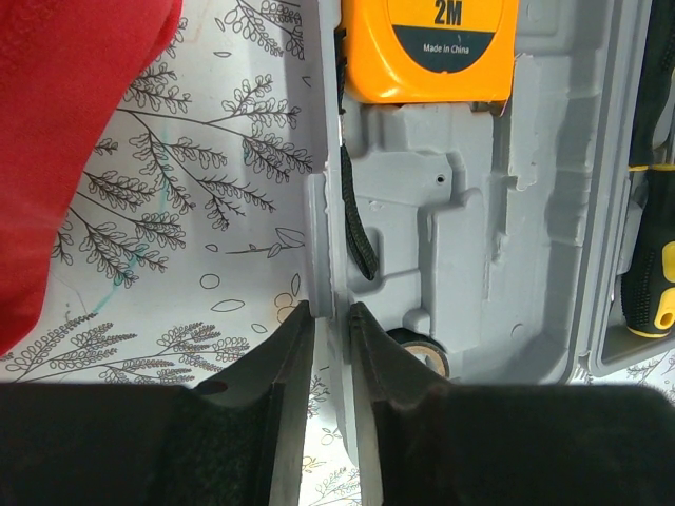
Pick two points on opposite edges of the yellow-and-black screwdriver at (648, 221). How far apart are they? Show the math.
Actual size ≈ 14.4 cm
Endpoints: (648, 30), (648, 336)
Size in the image = 336 - 30 = 306 px
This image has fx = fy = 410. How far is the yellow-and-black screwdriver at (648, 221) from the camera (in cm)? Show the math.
Distance = focal length · actual size / size in the image = 410 · 14.4 / 306 = 19.3 cm
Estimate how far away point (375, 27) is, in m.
0.111
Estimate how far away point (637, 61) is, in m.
0.157
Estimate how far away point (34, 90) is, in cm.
7.7
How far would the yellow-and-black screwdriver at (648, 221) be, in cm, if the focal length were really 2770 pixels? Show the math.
Distance = focal length · actual size / size in the image = 2770 · 14.4 / 306 = 130.4 cm
